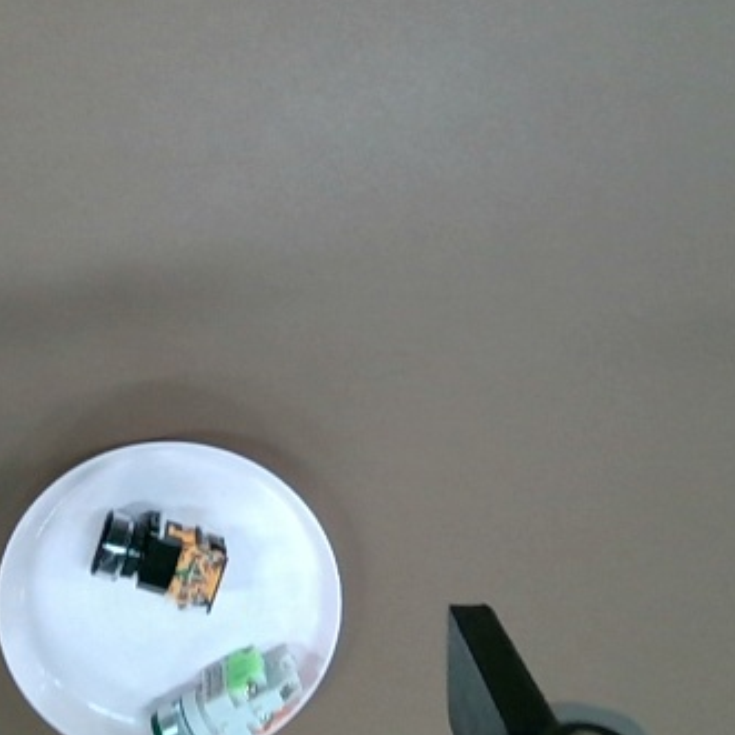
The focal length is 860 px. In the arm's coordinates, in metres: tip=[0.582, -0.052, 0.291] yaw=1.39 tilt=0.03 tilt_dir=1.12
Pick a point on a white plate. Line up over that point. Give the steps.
White plate: pixel (96, 647)
Where the gripper would land: (210, 356)
Error right in the picture ≈ -0.066 m
Error up in the picture ≈ -0.162 m
Picture right, in the arm's axes = (cos(yaw), sin(yaw)) = (cos(1.39), sin(1.39)) = (0.180, 0.984)
Picture up, in the arm's axes = (-sin(yaw), cos(yaw)) = (-0.984, 0.180)
Move = error right × picture right + error up × picture up = -0.066 × (0.180, 0.984) + (-0.162) × (-0.984, 0.180) = (0.148, -0.094) m
Goal = tip + move = (0.582, -0.052) + (0.148, -0.094) = (0.730, -0.146) m
Length of the move = √(0.148² + (-0.094)²) = 0.175 m
Already lined up (within 0.02 m)? 0.175 ≥ 0.02, so no
